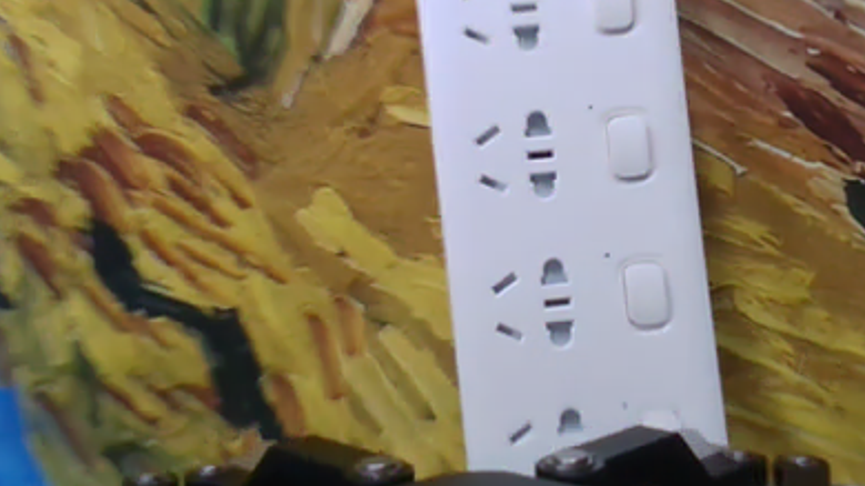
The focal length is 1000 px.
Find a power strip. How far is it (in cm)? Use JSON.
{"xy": [562, 140], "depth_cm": 27.9}
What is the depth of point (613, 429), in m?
0.277
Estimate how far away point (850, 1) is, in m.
0.312
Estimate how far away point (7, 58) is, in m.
0.306
